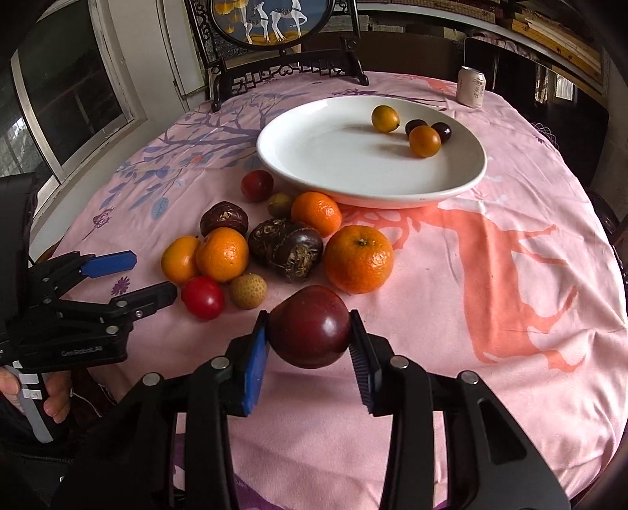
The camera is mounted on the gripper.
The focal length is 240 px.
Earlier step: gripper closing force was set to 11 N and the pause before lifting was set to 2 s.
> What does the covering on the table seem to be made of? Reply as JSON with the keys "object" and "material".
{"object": "tablecloth", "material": "fabric"}
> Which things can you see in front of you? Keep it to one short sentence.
I can see grippers, assorted fruit, a white plate, a can, a pink tablecloth, a decorative stand and a window.
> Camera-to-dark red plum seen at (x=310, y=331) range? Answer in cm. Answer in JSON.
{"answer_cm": 9.7}
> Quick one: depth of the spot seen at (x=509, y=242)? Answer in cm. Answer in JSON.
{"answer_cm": 15.8}
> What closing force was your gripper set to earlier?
11 N
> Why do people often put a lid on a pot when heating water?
A lid keeps heat and steam in, so the water boils sooner.
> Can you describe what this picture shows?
A gripper holds a dark red, round fruit over a table with a pink patterned cloth, where assorted fruit lies in a group near a white plate with a few small fruits on it.
